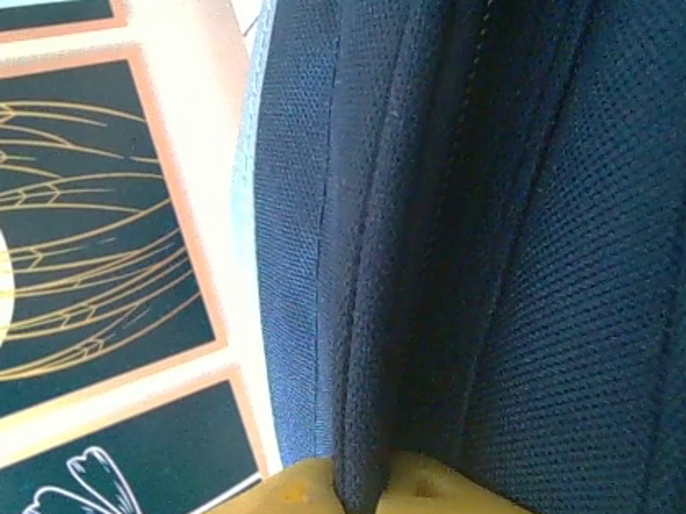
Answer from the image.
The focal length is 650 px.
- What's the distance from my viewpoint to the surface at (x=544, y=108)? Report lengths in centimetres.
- That's 7.2 centimetres.
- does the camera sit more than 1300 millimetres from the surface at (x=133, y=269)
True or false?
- False
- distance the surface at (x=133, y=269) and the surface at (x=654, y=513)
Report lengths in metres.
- approx 0.632 metres
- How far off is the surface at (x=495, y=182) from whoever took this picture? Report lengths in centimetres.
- Its depth is about 7.6 centimetres.
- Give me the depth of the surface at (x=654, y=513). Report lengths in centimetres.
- 6.6 centimetres.
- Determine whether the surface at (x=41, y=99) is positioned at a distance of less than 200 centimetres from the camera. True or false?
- True
